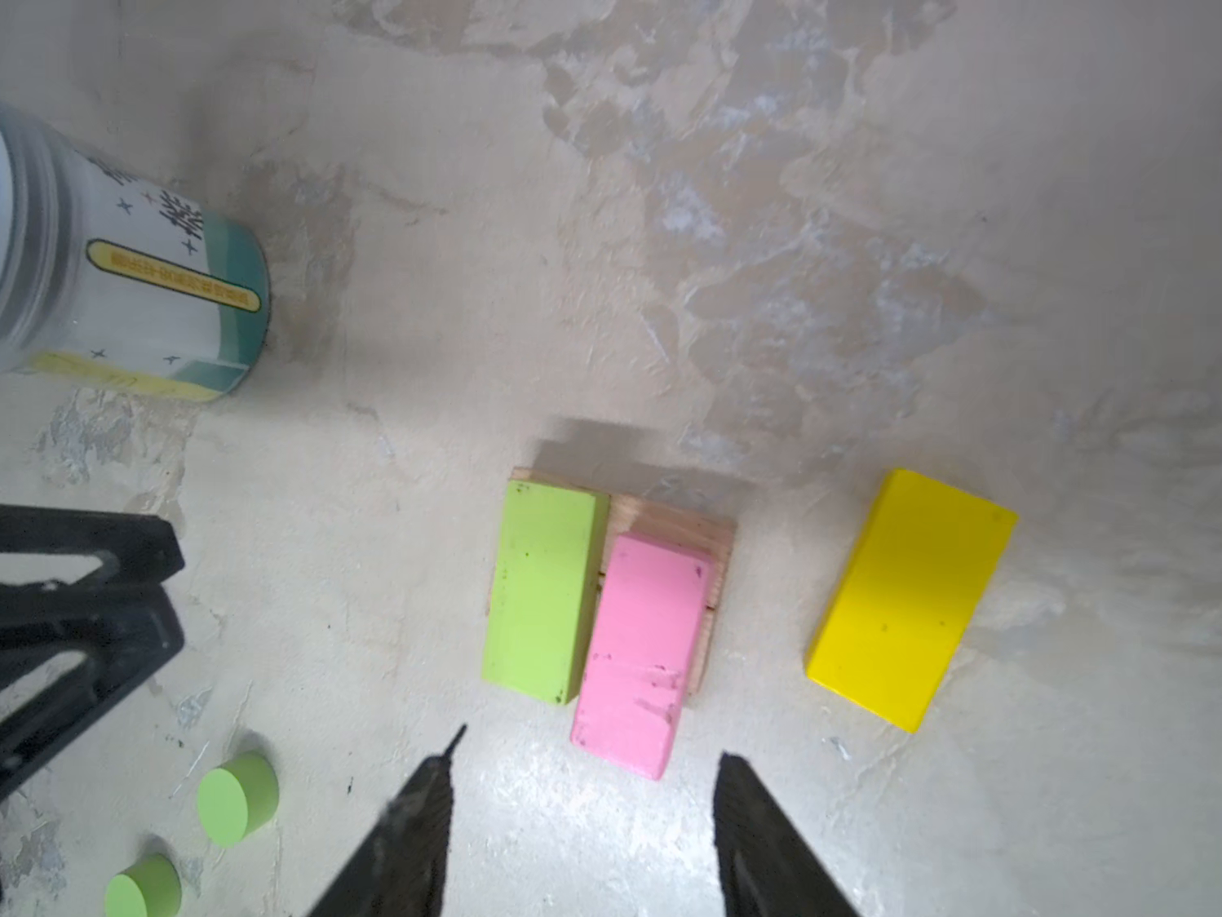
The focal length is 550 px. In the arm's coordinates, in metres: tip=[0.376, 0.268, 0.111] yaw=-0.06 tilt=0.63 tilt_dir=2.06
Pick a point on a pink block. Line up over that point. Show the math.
Pink block: pixel (655, 579)
Going straight down, the gripper lands at: (661, 688)
Offset right in the image ≈ -0.001 m
Offset up in the image ≈ 0.028 m
Image right, in the arm's axes = (cos(yaw), sin(yaw)) = (cos(-0.06), sin(-0.06)) = (0.998, -0.060)
Image up, in the arm's axes = (-sin(yaw), cos(yaw)) = (0.060, 0.998)
Move = offset right · image right + offset up · image up = -0.001 · (0.998, -0.060) + 0.028 · (0.060, 0.998) = (0.001, 0.028) m
Target = tip + move = (0.376, 0.268) + (0.001, 0.028) = (0.377, 0.296) m
Length of the move = √(0.001² + 0.028²) = 0.028 m
Lined up before moving (within 0.02 m)? 0.028 ≥ 0.02, so no
